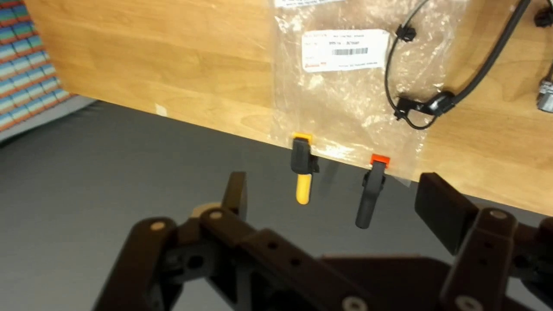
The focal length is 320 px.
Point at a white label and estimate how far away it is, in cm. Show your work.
Pixel: (337, 50)
Edges: (302, 51), (386, 50)
Size in pixels = sqrt((386 - 302)**2 + (51 - 50)**2) = 84 px
True size ~ 11.0 cm
Depth = focal length * true size / size in pixels = 320 * 11.0 / 84 = 41.9 cm
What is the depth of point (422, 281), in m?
0.086
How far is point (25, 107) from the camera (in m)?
0.690
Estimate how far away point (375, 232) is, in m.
0.883
